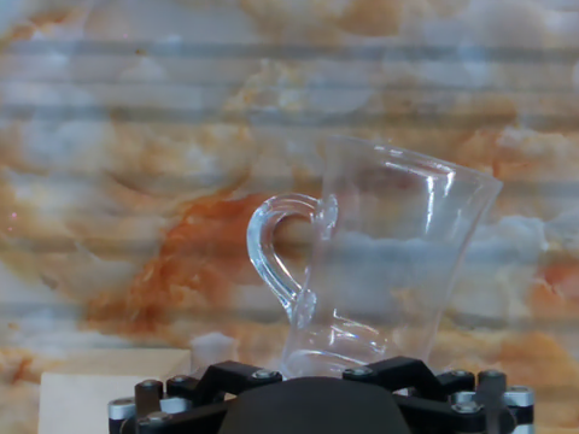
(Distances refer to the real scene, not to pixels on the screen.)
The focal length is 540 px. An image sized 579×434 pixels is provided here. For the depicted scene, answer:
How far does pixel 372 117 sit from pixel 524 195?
0.336 feet

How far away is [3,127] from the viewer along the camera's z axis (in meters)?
0.344

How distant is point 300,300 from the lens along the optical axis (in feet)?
1.071

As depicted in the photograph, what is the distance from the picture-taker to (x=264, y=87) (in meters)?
0.334

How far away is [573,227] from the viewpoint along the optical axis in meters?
0.318

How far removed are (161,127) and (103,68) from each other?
0.167 ft

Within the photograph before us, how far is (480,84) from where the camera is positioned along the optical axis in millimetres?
325

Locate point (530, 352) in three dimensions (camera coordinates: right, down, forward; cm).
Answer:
(14.2, 8.0, 31.6)

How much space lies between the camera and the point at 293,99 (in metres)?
0.333

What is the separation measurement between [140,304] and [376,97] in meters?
0.190

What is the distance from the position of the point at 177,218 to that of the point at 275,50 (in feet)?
0.389

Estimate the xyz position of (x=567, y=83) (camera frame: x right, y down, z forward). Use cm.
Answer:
(16.7, -8.0, 32.1)

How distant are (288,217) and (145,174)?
0.299ft

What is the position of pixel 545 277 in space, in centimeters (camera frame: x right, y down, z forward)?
(15.2, 3.6, 31.8)

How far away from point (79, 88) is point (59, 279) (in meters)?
0.116

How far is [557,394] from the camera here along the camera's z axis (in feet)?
1.031

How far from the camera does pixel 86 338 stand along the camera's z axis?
0.334m

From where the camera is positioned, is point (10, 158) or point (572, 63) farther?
point (10, 158)

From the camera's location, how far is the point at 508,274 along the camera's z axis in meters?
0.319
